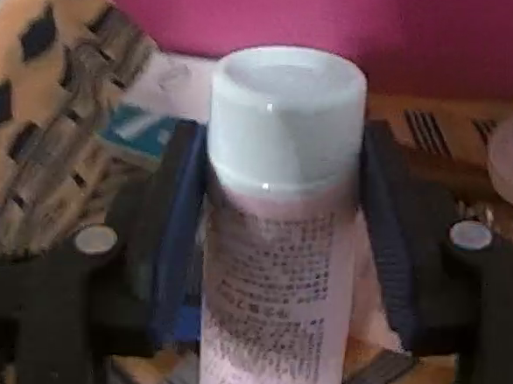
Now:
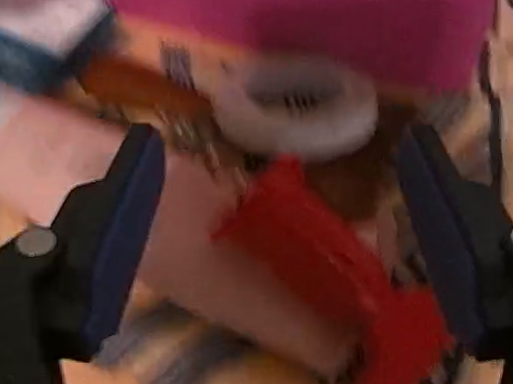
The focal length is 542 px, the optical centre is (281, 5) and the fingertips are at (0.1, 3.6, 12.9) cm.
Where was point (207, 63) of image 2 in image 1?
[457, 125]
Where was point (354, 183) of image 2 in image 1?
out of view
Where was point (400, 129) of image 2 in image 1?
out of view
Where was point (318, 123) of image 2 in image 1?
out of view
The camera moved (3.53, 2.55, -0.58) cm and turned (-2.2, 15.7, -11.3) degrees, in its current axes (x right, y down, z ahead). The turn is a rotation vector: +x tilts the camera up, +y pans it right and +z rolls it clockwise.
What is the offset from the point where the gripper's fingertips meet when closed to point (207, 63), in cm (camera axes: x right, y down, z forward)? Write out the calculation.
In image 1: (457, 125)
Lens distortion: too large to triangulate
Depth by eye ≈ 24.7 cm
Right of the camera = (x - centre x) * depth / focal length = (207 - 281) * 24.7 / 542 = -3.4 cm
Down from the camera = (y - centre y) * depth / focal length = (63 - 5) * 24.7 / 542 = 2.6 cm
From the fingertips = (right, down, depth) - fingertips = (-3.4, 2.6, 24.7) - (0.1, 3.6, 12.9) = (-3.5, -1.0, 11.8) cm
Would the fingertips close on that exact spot? no
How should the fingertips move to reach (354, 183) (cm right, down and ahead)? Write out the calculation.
In image 1: out of view, so can't triangulate
Depth by eye ≈ 19.6 cm
Right of the camera ≈ 2.8 cm
Down from the camera ≈ 6.7 cm
From the fingertips = (right, down, depth) - fingertips = (2.8, 6.7, 19.6) - (0.1, 3.6, 12.9) = (2.7, 3.1, 6.7) cm
Would the fingertips close on that exact spot? no
